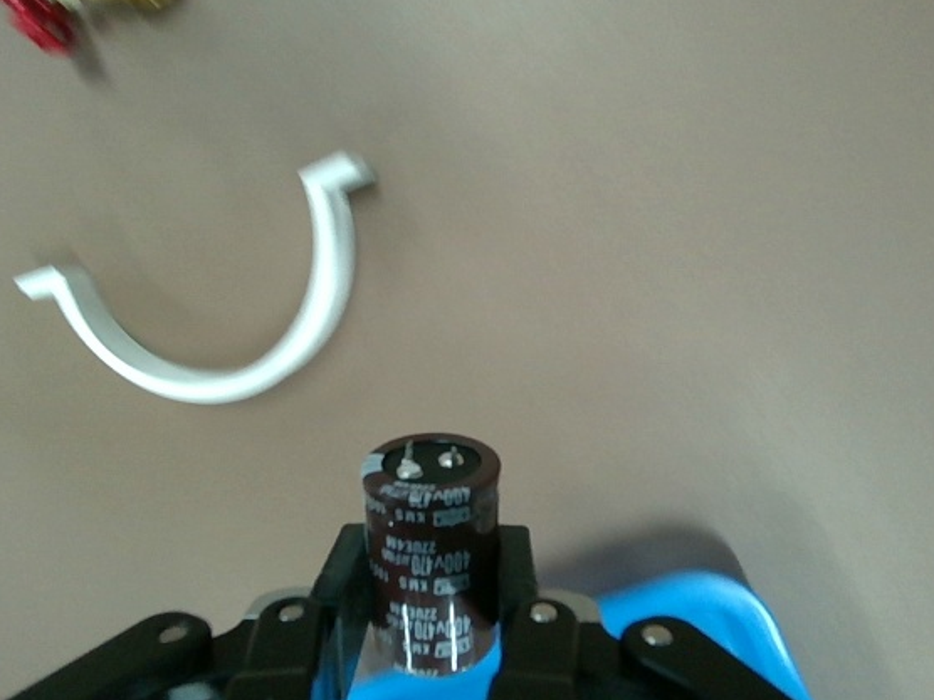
Teleop here, how wide is the dark capacitor located at [432, 549] so I can set the jaws? Roughly is fine.
approximately 3cm
How far does the camera sit from the white curved clip located at [212, 385]? Roughly is fine.
approximately 34cm
Estimate the actual length of the dark capacitor located at [432, 549]. Roughly is fine.
approximately 5cm
Give an estimate of the distance between the dark capacitor located at [432, 549] and the white curved clip located at [212, 385]. Roughly is fine.
approximately 24cm
What's the depth of the dark capacitor located at [432, 549] in this frame? Roughly is fine.
approximately 14cm
